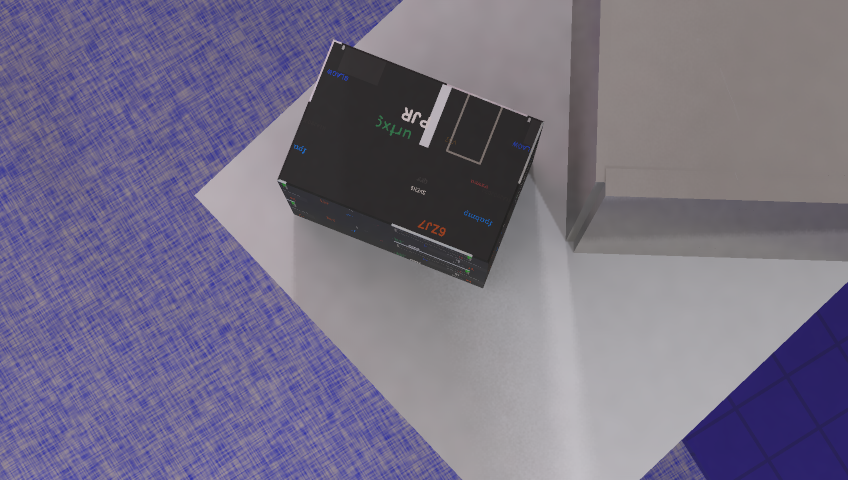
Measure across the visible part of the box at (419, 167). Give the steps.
Physical size ≈ 8.9 cm
Edge pixels: (301, 121), (515, 205)
Size in the image = sqrt((515 - 301)^2 + (205 - 121)^2) = 230 px
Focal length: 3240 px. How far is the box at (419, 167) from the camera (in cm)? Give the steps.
Distance = focal length * physical size / size in the image = 3240 * 8.9 / 230 = 125.4 cm
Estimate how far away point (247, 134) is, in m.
2.16
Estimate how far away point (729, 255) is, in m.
1.39
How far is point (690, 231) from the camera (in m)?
1.27
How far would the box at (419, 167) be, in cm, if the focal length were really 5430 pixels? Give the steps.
Distance = focal length * physical size / size in the image = 5430 * 8.9 / 230 = 210.1 cm
